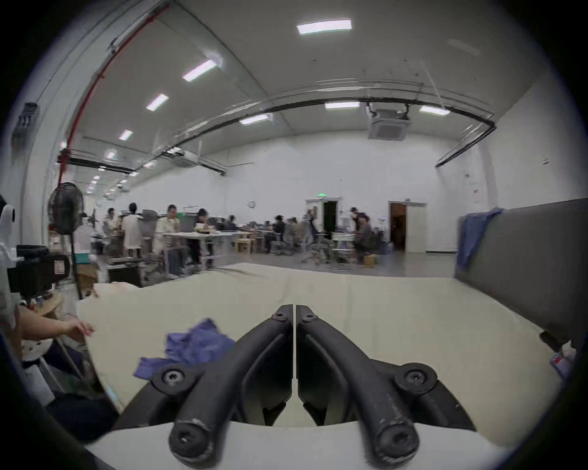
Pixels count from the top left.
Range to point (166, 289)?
That's 77.9 centimeters.
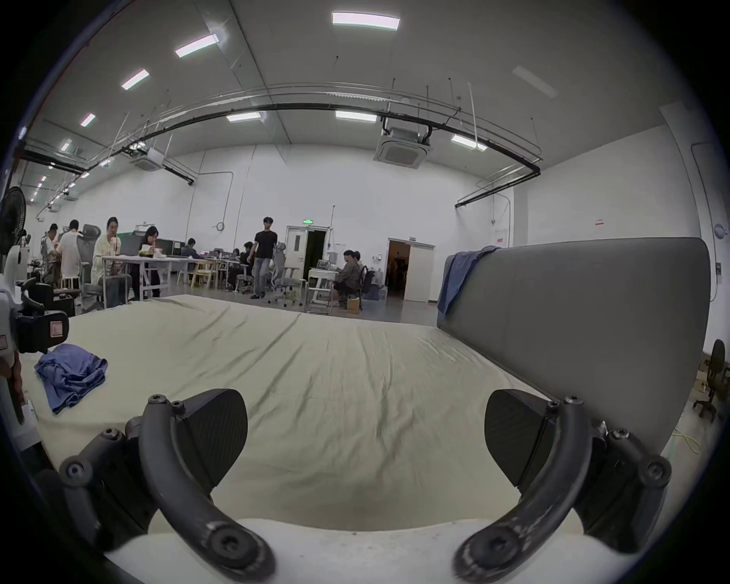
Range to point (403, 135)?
That's 329.4 centimeters.
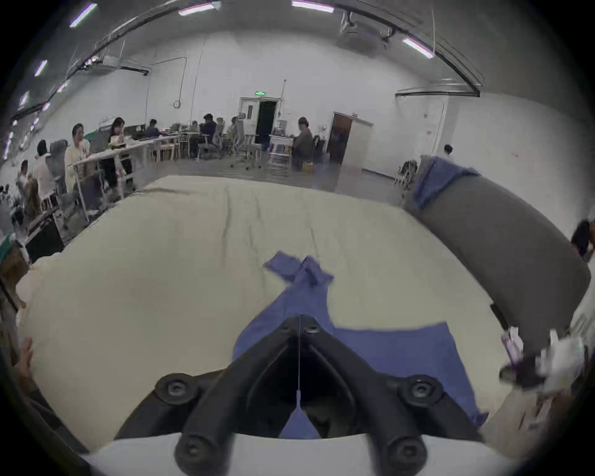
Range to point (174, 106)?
That's 450.5 centimeters.
